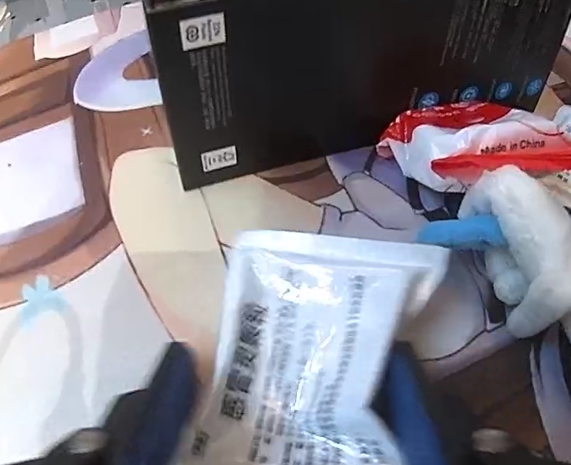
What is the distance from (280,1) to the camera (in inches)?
4.72

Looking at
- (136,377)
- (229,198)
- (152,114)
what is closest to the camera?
(136,377)

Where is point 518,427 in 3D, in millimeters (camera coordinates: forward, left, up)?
(115, -70, -59)

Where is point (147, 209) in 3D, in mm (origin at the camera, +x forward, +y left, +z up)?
(165, 52, 9)

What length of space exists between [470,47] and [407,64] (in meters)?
0.03

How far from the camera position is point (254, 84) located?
0.14 m

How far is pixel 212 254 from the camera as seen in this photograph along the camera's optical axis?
0.503 ft

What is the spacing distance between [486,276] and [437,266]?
4.2 cm

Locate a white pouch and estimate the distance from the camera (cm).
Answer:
(309,337), 11.5 cm

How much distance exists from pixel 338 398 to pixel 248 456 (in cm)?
2.7

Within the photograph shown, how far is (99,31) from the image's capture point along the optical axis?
0.25 meters

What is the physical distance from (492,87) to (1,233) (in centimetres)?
21.7

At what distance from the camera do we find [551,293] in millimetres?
106

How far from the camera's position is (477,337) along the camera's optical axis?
134 mm

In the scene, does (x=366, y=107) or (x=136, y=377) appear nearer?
(x=136, y=377)

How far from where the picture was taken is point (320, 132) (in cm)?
16.8

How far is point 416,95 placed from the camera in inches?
6.69

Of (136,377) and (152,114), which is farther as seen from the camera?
(152,114)
